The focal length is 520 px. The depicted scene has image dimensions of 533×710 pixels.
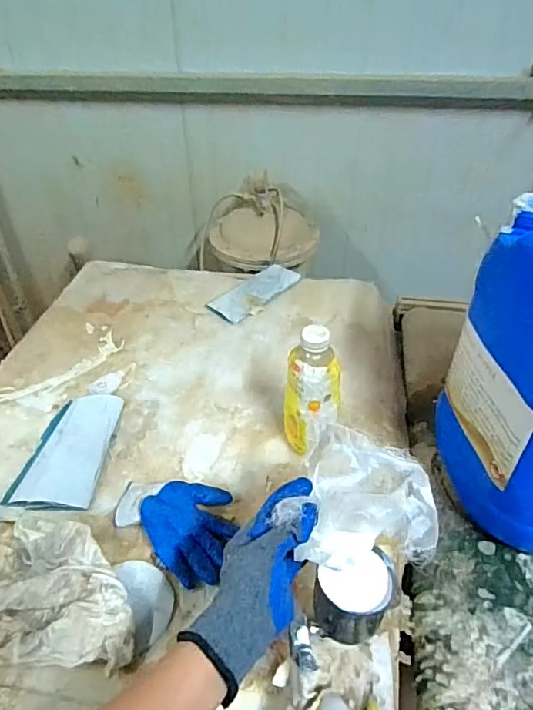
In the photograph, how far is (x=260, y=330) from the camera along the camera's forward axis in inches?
44.42

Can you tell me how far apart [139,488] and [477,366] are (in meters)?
0.501

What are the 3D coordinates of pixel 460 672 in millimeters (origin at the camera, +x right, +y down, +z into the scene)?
(225, 368, 602)

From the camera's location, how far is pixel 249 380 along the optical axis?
3.302 ft

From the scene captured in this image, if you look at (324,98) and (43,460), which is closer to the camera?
(43,460)

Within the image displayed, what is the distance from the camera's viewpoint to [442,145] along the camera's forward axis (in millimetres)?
1438

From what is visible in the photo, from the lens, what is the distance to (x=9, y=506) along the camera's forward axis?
76.7 cm

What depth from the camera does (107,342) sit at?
1079mm

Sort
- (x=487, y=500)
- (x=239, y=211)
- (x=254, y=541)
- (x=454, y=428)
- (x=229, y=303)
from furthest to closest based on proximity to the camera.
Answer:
(x=239, y=211) > (x=229, y=303) > (x=454, y=428) > (x=487, y=500) > (x=254, y=541)

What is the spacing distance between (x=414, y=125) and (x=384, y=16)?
10.94 inches

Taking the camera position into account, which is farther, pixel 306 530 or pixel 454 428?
pixel 454 428

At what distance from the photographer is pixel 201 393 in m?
0.969

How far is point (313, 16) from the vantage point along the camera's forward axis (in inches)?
54.33

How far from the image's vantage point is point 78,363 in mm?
1034

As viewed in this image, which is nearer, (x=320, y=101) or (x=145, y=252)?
(x=320, y=101)

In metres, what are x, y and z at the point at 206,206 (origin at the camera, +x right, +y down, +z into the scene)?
(-0.200, -0.488, 1.700)

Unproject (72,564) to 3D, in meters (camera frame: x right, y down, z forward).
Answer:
(-0.252, 0.272, 0.665)

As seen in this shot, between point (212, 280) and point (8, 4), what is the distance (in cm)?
101.6

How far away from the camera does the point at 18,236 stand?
194.6 cm

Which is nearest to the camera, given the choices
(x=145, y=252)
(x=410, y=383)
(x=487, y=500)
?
(x=487, y=500)

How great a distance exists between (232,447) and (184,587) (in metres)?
0.246

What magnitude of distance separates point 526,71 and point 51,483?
1.392 m

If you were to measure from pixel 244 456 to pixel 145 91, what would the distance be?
3.901 feet
